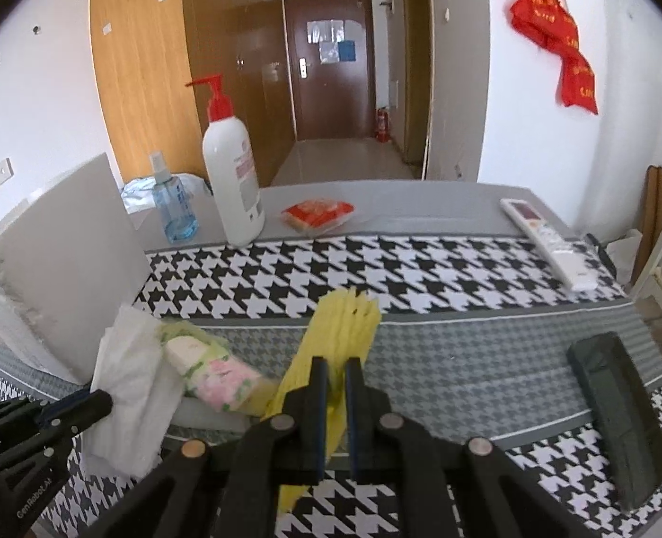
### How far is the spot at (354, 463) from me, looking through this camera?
6.3 cm

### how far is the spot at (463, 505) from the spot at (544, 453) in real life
14.8 cm

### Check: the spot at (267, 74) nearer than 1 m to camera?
no

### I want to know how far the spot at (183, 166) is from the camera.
128.7 cm

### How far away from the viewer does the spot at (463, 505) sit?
4.8 cm

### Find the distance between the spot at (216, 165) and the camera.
26.9 cm

